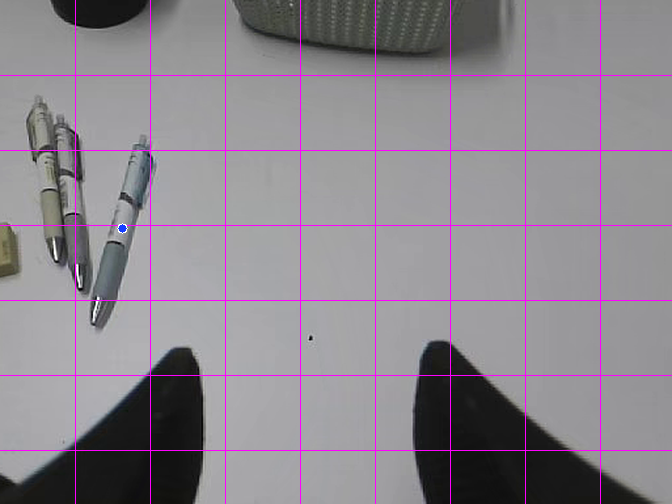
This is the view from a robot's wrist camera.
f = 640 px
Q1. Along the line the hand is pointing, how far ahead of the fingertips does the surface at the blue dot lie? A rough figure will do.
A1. 27 centimeters

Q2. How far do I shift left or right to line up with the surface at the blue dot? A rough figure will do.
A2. 11 centimeters to the left

